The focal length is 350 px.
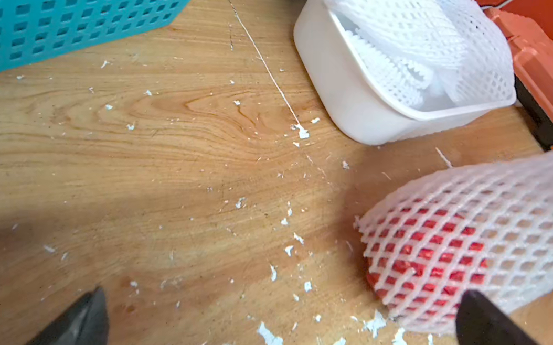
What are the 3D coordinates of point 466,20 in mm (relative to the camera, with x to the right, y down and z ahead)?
(191, -143, 331)

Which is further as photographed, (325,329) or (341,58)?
(341,58)

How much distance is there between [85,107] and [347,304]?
0.198 m

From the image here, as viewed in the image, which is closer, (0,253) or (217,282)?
(0,253)

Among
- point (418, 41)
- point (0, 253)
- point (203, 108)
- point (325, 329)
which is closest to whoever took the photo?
point (0, 253)

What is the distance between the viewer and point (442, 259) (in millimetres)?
210

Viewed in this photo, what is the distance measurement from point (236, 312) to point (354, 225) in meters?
0.107

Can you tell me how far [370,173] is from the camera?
0.992 ft

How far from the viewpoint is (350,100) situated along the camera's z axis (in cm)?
27.3

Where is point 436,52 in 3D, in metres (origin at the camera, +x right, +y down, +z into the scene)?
(0.135, -0.095, 0.282)

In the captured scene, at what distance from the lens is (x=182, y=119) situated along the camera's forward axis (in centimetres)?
23.7

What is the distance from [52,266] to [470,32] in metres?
0.366

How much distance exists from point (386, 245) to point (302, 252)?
5.3 centimetres

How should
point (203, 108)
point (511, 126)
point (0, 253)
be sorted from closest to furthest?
1. point (0, 253)
2. point (203, 108)
3. point (511, 126)

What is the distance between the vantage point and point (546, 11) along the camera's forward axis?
2.051 feet

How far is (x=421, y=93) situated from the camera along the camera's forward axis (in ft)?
1.033

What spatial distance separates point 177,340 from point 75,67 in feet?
0.523

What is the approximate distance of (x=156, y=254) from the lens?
0.647 feet

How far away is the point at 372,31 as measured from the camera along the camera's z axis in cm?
25.5

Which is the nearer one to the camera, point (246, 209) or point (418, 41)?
point (246, 209)

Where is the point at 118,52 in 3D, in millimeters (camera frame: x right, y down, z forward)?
(-108, -78, 235)

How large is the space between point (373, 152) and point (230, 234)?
6.15 inches

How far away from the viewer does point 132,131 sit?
21.7 cm
